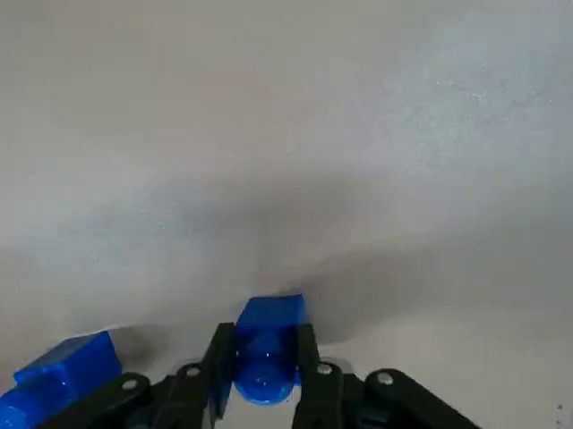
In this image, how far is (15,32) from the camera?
0.19 meters

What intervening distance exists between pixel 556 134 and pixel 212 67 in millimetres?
171

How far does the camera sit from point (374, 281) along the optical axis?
18.3 cm

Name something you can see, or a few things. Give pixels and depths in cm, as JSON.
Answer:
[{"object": "small blue plastic block", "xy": [267, 344], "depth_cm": 14.4}]

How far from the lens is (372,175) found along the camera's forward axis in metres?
0.18

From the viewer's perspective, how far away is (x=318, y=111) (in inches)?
6.90

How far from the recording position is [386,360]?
188 millimetres

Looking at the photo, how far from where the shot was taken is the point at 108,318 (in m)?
0.21

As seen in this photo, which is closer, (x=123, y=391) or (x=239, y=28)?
(x=123, y=391)

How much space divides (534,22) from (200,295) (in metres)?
0.21

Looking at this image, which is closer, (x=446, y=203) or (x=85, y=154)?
(x=446, y=203)

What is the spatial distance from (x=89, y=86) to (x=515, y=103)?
0.721ft

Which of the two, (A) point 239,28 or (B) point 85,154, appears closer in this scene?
(A) point 239,28

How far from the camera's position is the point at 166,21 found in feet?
0.59

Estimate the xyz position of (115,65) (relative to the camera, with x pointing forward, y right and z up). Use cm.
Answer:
(18.6, -9.3, 8.1)

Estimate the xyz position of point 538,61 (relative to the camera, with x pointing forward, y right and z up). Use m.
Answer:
(0.160, 0.116, 0.072)

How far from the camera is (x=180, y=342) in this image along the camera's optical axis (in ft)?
0.67

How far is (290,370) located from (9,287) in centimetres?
19.0
